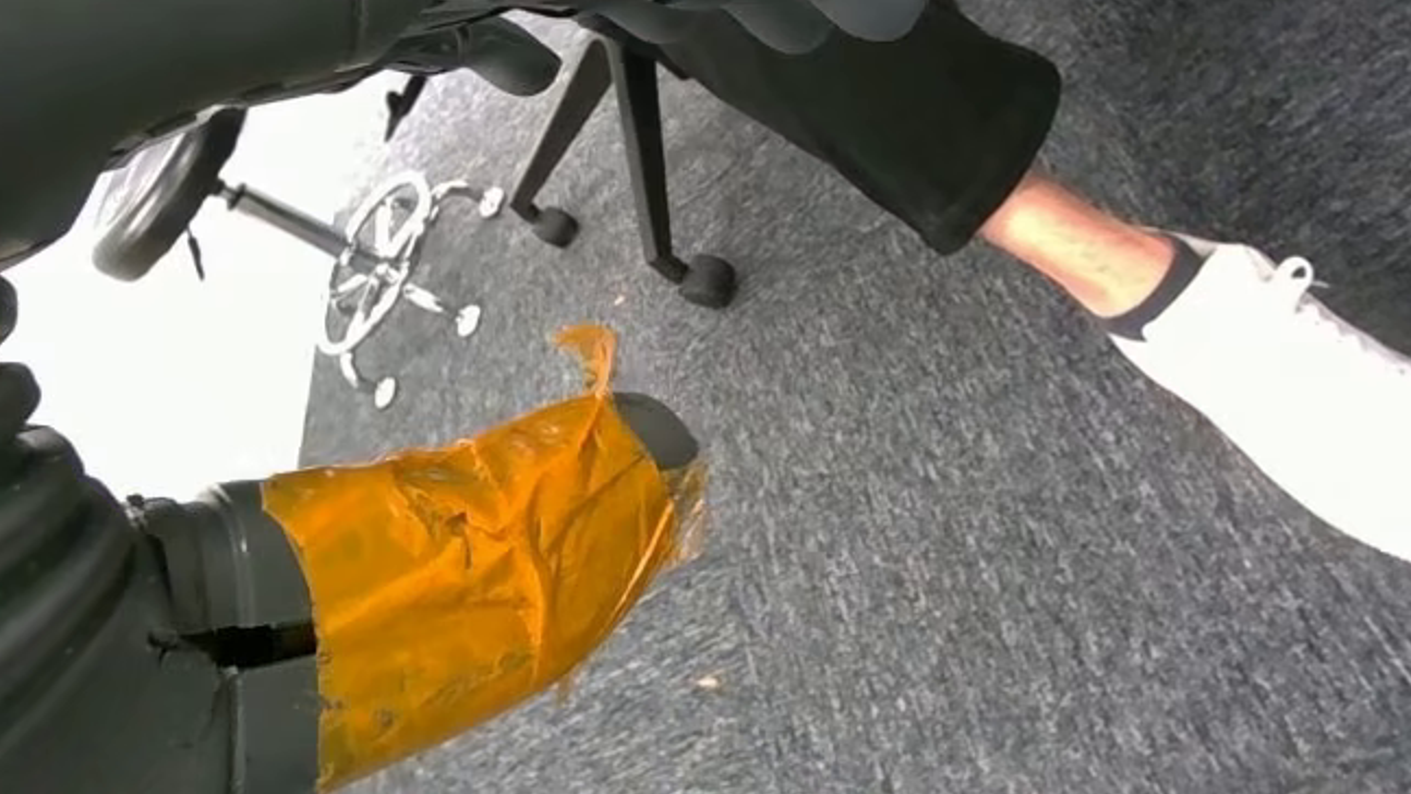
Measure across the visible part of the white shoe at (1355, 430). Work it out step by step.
Physical size ≈ 8.8 cm
Opposite edges: (1302, 504), (1408, 357)
Size in pixels = √((1408 − 1302)² + (504 − 357)²) = 181 px
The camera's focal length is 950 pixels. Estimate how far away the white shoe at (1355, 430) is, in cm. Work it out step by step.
Distance = focal length × physical size / size in pixels = 950 × 8.8 / 181 = 46.2 cm
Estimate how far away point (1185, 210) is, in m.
0.593
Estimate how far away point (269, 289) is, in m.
1.446
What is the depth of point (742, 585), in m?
0.722
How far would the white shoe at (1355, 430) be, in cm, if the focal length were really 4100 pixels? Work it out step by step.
Distance = focal length × physical size / size in pixels = 4100 × 8.8 / 181 = 199.3 cm
